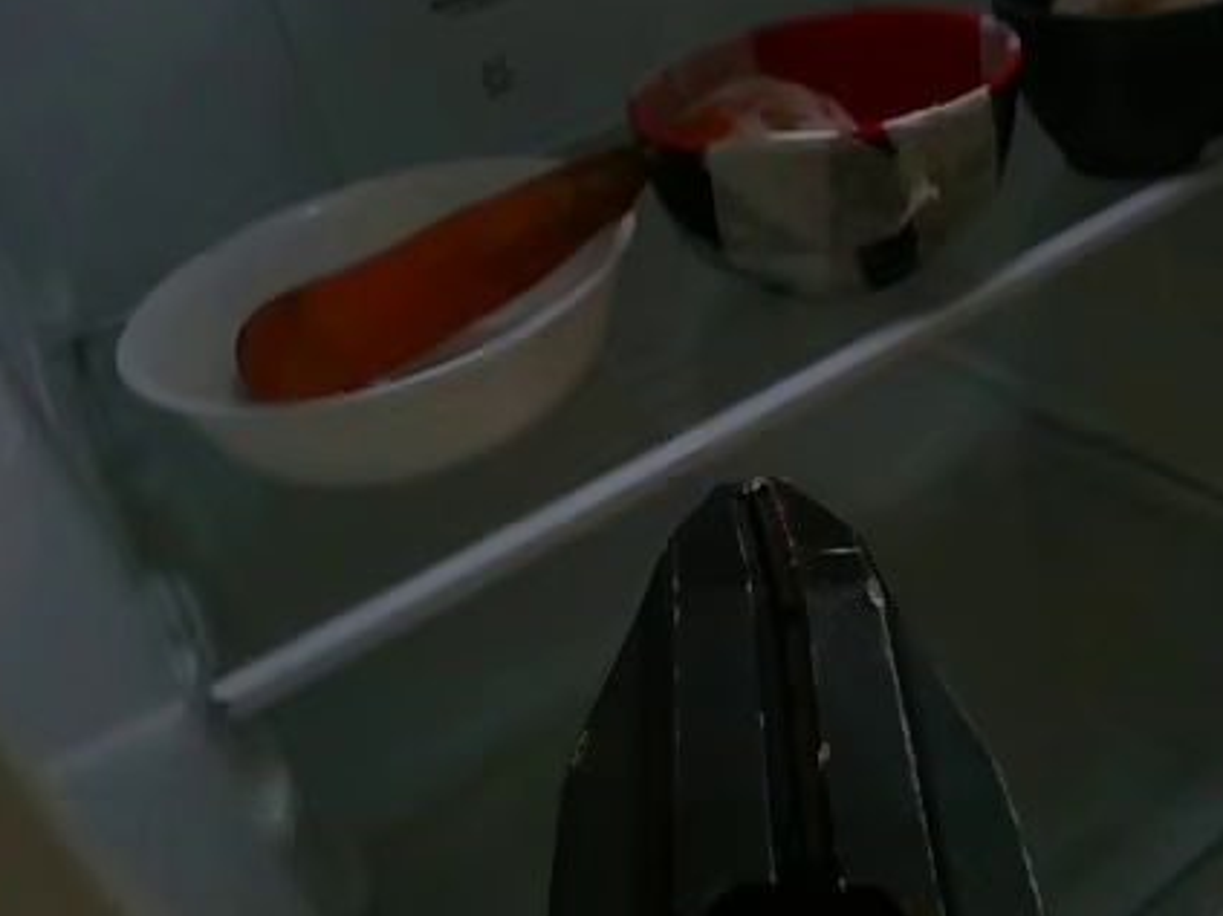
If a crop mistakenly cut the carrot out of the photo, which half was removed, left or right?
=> left
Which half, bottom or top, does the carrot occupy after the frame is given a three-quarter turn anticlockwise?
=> top
